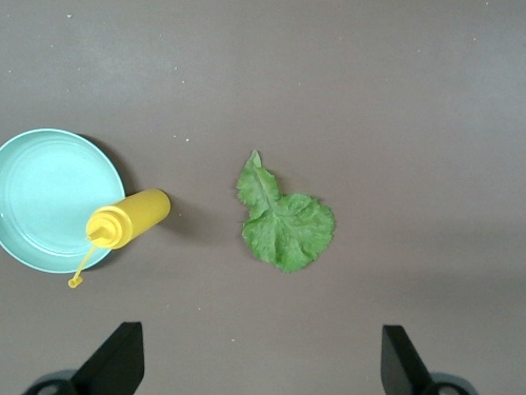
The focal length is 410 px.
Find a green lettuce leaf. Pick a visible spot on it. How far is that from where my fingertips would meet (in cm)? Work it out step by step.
Where the fingertips would meet: pixel (266, 334), depth ≈ 16.4 cm
Green lettuce leaf: pixel (288, 229), depth ≈ 55.5 cm
Forward = object depth - fingertip depth = 55.5 - 16.4 = 39.1 cm
Right of the fingertips ≈ 0.5 cm
Down from the fingertips ≈ -0.1 cm
Straight-line distance = √(forward² + right² + down²) = √(39.1² + 0.5² + (-0.1)²) = 39.1 cm
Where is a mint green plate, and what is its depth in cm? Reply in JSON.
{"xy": [48, 178], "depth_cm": 56.3}
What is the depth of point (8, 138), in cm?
56.2
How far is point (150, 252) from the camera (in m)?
0.578
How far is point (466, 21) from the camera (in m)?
0.517
